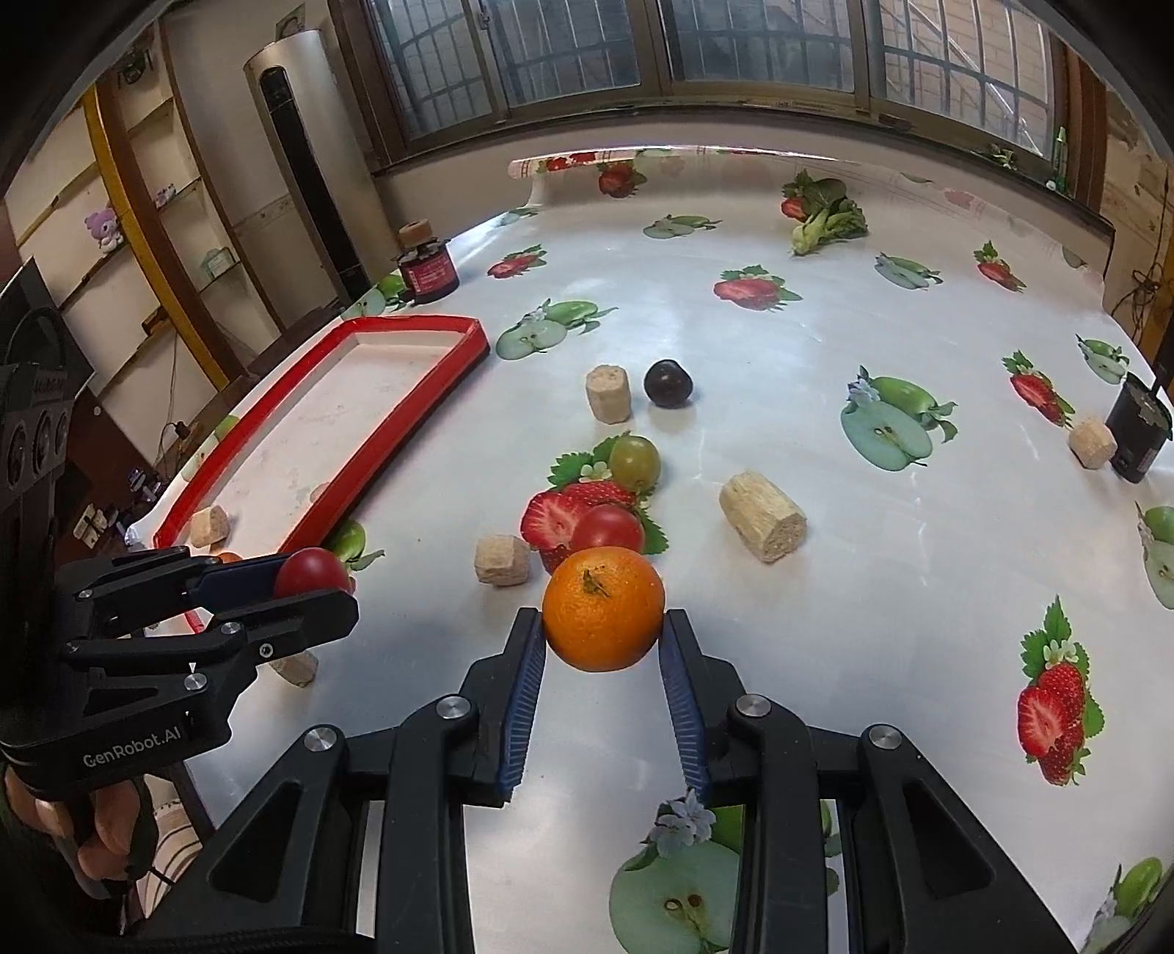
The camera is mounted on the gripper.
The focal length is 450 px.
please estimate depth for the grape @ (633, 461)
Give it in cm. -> about 21.5 cm
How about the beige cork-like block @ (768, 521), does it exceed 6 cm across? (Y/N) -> N
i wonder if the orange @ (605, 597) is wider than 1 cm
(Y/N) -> Y
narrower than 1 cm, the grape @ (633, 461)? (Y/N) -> N
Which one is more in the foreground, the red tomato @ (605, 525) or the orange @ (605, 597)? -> the orange
